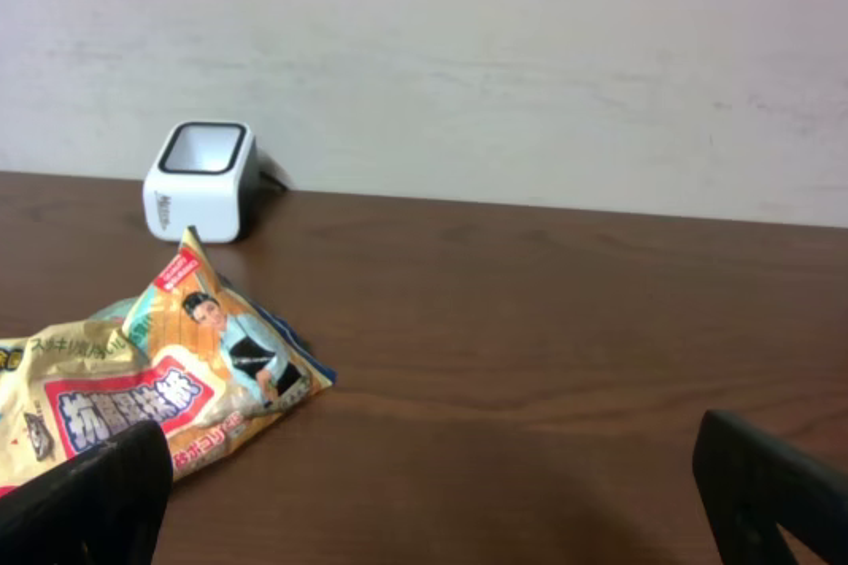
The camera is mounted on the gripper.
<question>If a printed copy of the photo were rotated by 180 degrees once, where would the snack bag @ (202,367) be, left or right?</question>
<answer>right</answer>
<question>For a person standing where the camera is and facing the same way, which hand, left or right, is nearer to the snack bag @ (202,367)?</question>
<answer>left</answer>
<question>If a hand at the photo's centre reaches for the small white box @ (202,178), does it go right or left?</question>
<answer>left</answer>
